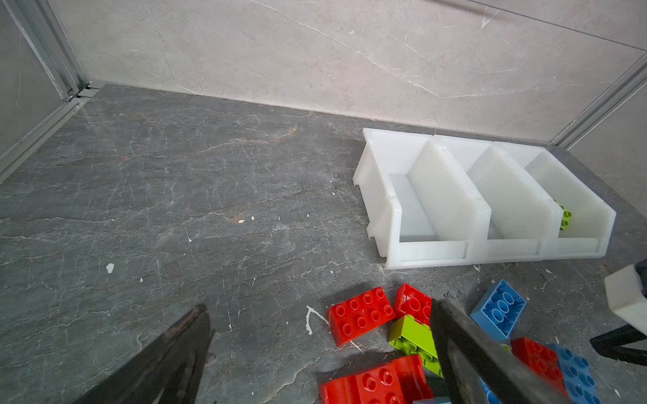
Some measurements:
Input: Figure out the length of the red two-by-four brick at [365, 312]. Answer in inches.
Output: 2.6
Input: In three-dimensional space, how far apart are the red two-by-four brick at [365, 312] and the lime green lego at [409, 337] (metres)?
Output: 0.044
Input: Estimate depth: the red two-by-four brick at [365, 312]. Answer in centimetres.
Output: 22.9
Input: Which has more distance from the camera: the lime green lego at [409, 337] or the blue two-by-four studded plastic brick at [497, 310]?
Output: blue two-by-four studded plastic brick
